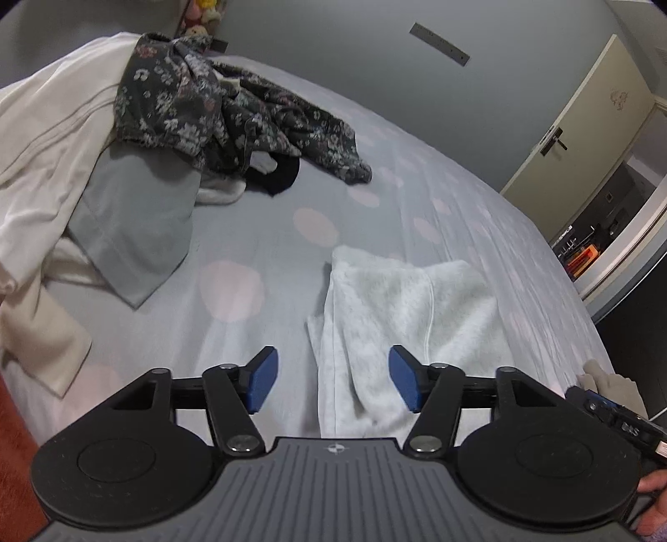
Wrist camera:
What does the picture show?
A black gripper is held over a bed with a pale spotted sheet, where a folded whitish garment lies near a heap of other clothes, with an open door behind.

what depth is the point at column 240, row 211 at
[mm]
368 mm

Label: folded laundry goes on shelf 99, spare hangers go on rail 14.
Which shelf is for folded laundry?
Shelf 99

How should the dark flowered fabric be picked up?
Pinch a loose fold and lift gently.

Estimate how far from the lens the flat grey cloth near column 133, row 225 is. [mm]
232 mm

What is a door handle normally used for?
It is used to open and close a door.

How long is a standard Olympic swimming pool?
A standard Olympic swimming pool is 50 metres long.

